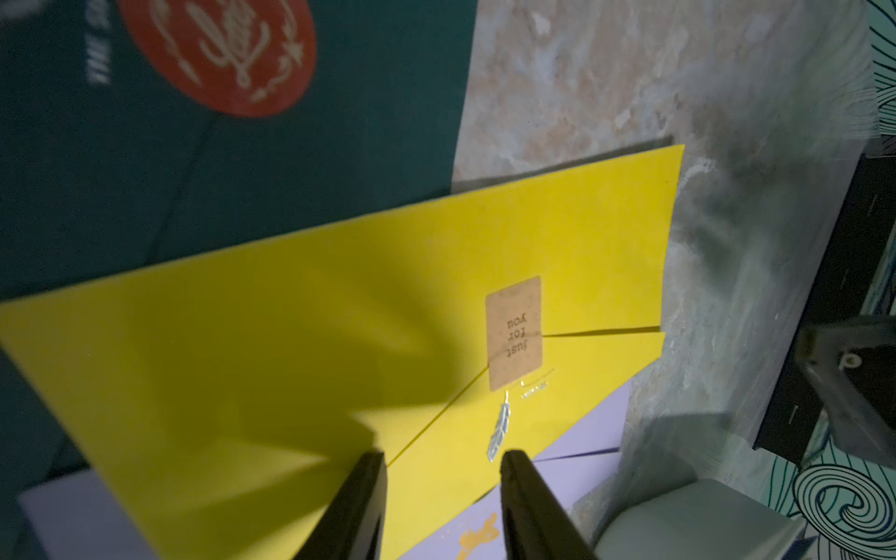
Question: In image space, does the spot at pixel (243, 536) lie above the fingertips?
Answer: No.

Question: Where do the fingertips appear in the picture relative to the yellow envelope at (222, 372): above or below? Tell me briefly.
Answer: In the picture, the fingertips are below the yellow envelope at (222, 372).

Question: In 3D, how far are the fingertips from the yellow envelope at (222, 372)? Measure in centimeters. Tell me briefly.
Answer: The yellow envelope at (222, 372) is 6.5 cm away.

